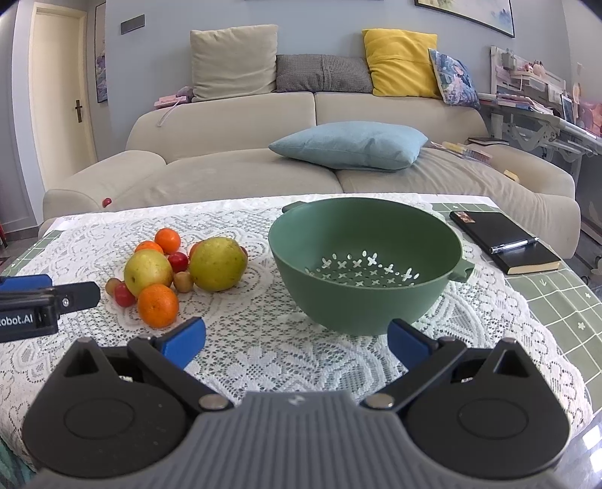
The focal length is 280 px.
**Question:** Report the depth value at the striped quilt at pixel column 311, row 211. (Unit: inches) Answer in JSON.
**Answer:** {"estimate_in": null}

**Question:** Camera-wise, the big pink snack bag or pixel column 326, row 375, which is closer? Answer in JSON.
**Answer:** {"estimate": null}

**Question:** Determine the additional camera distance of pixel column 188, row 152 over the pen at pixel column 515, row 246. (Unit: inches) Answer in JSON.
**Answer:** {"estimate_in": 34}

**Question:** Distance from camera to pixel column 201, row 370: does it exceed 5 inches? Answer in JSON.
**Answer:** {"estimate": true}

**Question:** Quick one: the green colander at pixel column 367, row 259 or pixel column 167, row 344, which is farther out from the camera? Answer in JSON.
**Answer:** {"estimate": "green colander at pixel column 367, row 259"}

